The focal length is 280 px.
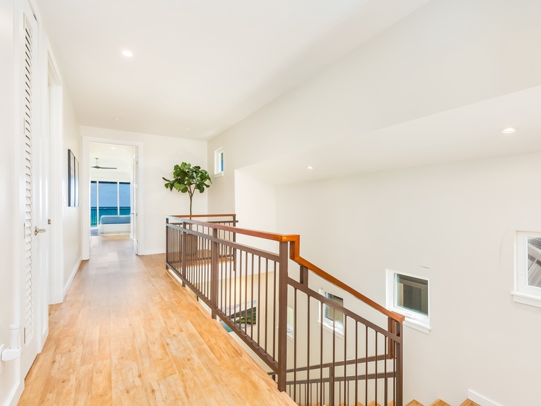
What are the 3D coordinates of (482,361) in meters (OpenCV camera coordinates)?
(2.27, 1.69, 2.87)

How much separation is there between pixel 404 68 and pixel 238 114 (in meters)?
3.01

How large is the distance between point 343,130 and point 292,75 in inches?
40.1

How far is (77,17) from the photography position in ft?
7.95

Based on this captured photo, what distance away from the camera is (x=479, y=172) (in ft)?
9.50

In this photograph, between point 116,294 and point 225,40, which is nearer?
point 225,40

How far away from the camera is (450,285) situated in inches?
123

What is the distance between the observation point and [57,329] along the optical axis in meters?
2.52

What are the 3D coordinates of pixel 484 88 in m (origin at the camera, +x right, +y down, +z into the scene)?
(1.47, -0.78, 1.83)

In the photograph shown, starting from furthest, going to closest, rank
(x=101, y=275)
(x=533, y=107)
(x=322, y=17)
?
1. (x=101, y=275)
2. (x=322, y=17)
3. (x=533, y=107)

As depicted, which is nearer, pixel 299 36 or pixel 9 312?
pixel 9 312

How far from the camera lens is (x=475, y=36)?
1.87 metres

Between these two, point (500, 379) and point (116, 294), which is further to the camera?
point (116, 294)

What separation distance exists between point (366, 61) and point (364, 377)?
348 cm

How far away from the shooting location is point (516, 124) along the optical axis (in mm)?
2106

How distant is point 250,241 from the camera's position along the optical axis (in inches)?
222

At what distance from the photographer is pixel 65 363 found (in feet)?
6.55

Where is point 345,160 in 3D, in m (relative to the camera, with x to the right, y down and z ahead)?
(0.97, -0.55, 3.54)

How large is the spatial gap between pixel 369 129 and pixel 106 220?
1059 cm

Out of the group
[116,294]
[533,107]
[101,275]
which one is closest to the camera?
[533,107]

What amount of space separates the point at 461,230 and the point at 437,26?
2096mm

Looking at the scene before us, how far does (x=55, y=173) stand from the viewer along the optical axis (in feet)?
9.67

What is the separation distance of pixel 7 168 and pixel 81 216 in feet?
14.6
